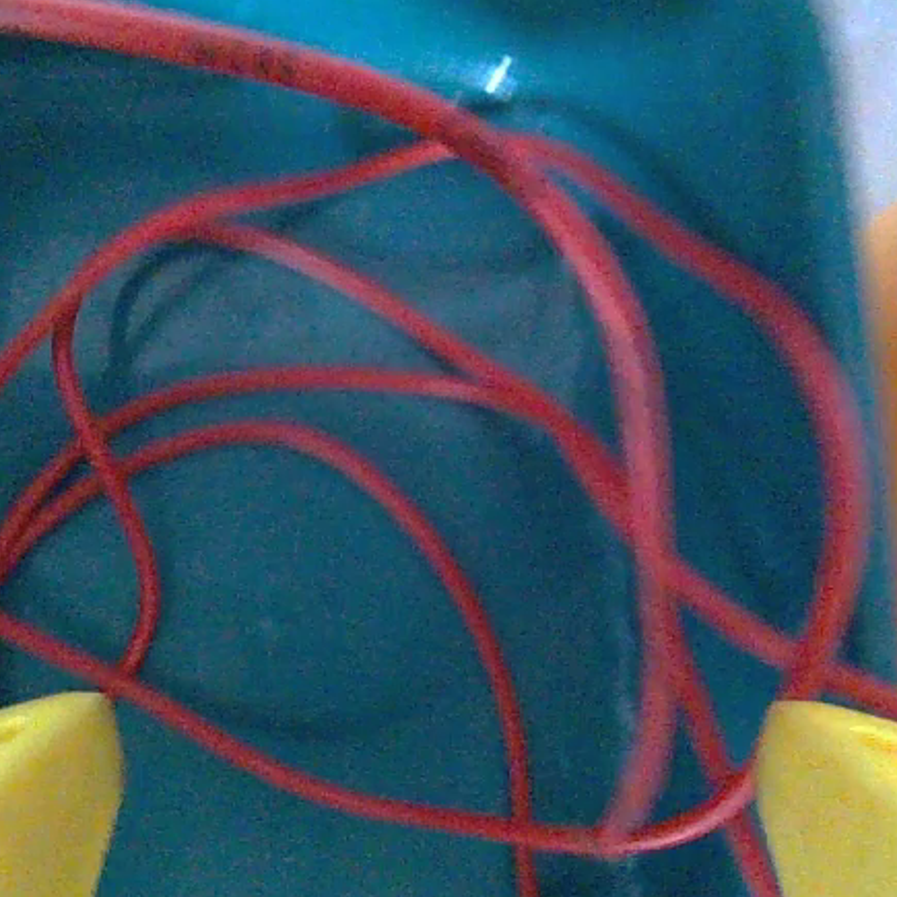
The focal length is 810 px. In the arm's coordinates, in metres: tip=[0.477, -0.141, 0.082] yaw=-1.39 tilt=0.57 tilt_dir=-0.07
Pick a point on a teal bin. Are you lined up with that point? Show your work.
Teal bin: at (302, 601)
Going straight down, the gripper lands at: (387, 653)
Error right in the picture: about -0.015 m
Error up in the picture: about 0.010 m
Picture right, in the arm's axes = (cos(yaw), sin(yaw)) = (cos(-1.39), sin(-1.39)) = (0.180, -0.984)
Picture up, in the arm's axes = (-sin(yaw), cos(yaw)) = (0.984, 0.180)
Move = error right * picture right + error up * picture up = -0.015 * (0.180, -0.984) + 0.010 * (0.984, 0.180) = (0.007, 0.017) m
New position = tip + move = (0.477, -0.141) + (0.007, 0.017) = (0.484, -0.124) m
Length of the move = sqrt(0.007^2 + 0.017^2) = 0.018 m
Lined up (within 0.02 m)? 0.018 < 0.02, so yes
